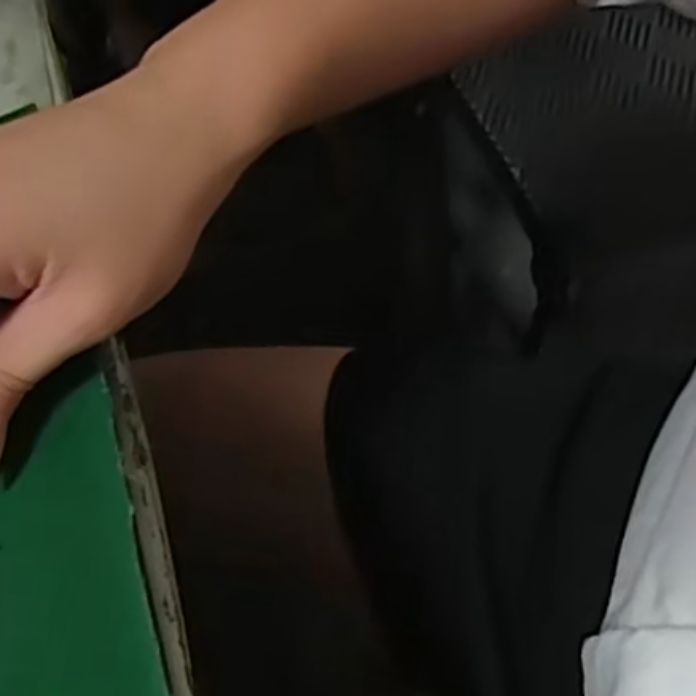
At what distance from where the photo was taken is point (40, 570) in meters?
0.220

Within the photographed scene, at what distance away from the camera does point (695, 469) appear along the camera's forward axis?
0.679ft

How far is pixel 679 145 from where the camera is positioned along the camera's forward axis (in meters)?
0.805

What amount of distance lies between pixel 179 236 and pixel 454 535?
32.1 cm

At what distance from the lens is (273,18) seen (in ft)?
0.814

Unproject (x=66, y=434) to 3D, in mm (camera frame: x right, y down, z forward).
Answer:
(-78, 24, 235)

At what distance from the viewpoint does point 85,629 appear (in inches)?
8.38

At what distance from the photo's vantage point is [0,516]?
0.228 meters

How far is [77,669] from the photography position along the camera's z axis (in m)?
0.209

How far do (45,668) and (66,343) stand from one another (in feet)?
0.267

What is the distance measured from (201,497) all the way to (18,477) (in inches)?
10.59

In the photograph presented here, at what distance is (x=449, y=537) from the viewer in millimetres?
501

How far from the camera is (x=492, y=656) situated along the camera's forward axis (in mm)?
472

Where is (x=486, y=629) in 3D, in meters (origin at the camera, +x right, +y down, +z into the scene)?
(0.069, 0.148, 0.480)

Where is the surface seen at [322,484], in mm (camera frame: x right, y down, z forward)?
(-17, 78, 510)
